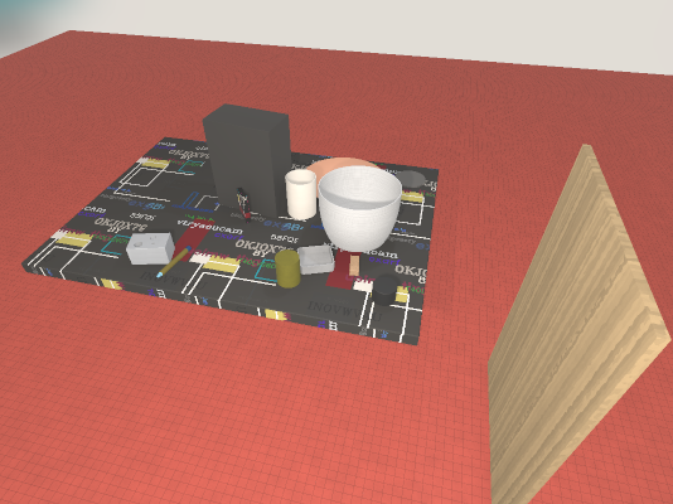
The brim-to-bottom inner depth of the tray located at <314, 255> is 1.9 cm.
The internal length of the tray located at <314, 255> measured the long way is 7.2 cm.
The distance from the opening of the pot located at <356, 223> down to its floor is 12.7 cm.
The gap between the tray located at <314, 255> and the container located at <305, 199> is 13.6 cm.
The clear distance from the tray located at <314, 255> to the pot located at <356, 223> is 1.9 cm.
